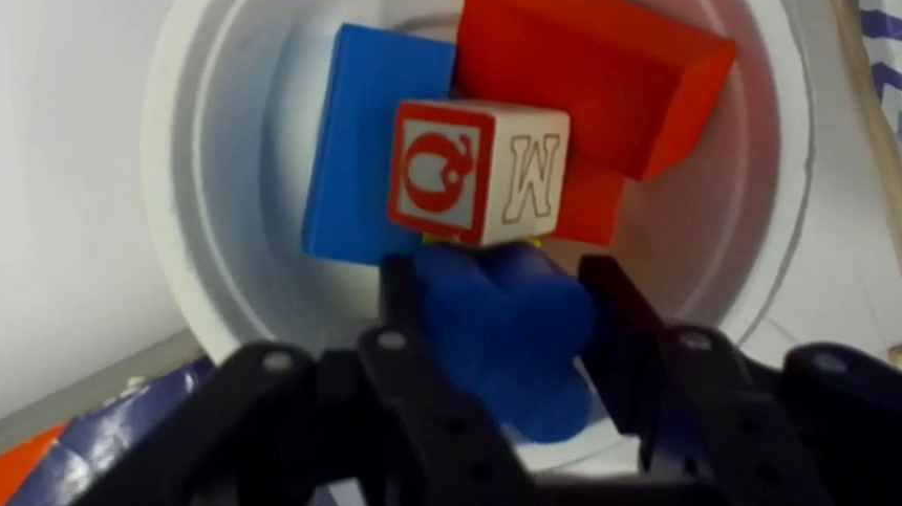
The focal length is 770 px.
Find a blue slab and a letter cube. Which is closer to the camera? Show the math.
Blue slab: at (388, 66), depth ≈ 20.4 cm
Letter cube: at (477, 150), depth ≈ 17.6 cm
Comparison: 17.6 < 20.4
Closer to the camera: letter cube
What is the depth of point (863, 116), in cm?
24.1
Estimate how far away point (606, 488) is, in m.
0.096
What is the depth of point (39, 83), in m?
0.240
